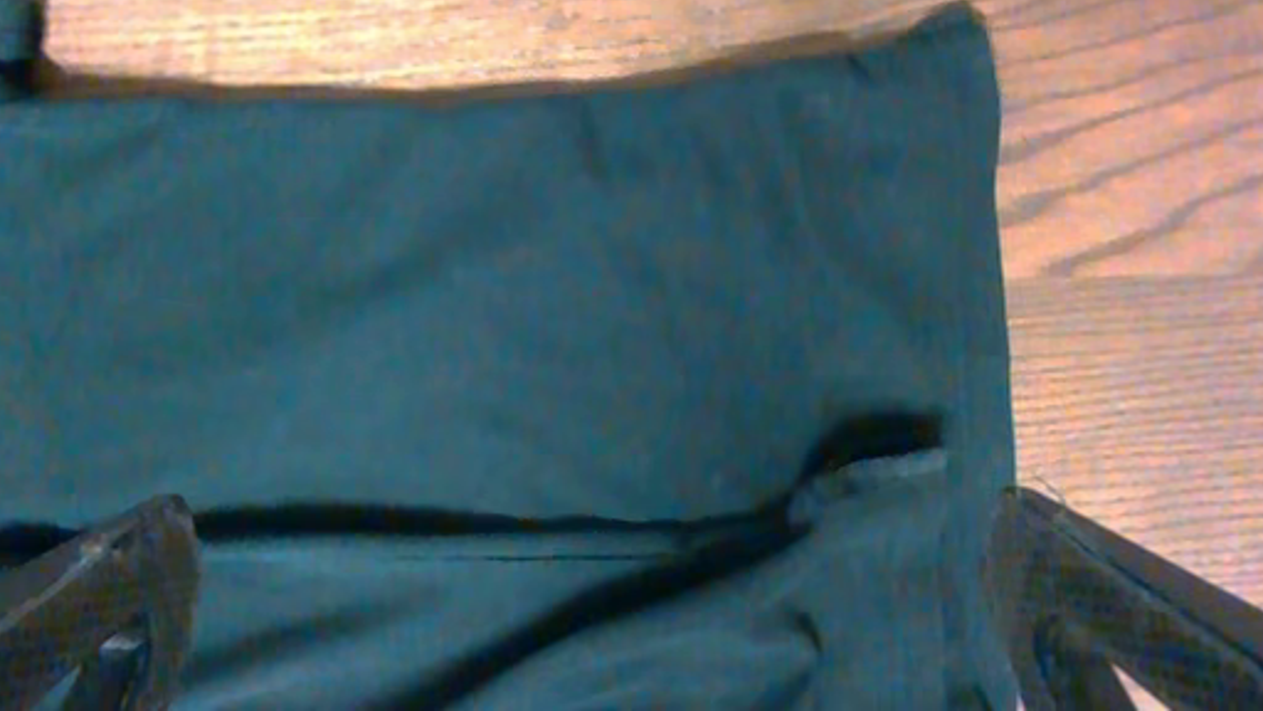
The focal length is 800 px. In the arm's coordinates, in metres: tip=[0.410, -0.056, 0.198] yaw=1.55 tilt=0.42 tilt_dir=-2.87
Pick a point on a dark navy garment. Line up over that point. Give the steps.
Dark navy garment: pixel (546, 356)
Where the gripper would land: (656, 342)
Gap right in the image: about -0.042 m
Gap up in the image: about -0.007 m
Image right, in the arm's axes = (cos(yaw), sin(yaw)) = (cos(1.55), sin(1.55)) = (0.021, 1.000)
Image up, in the arm's axes = (-sin(yaw), cos(yaw)) = (-1.000, 0.021)
Move = gap right * image right + gap up * image up = -0.042 * (0.021, 1.000) + (-0.007) * (-1.000, 0.021) = (0.006, -0.042) m
Target = tip + move = (0.410, -0.056) + (0.006, -0.042) = (0.416, -0.098) m
Distance to move = sqrt(0.006^2 + (-0.042)^2) = 0.042 m
Already lined up (within 0.02 m)? 0.042 >= 0.02, so no
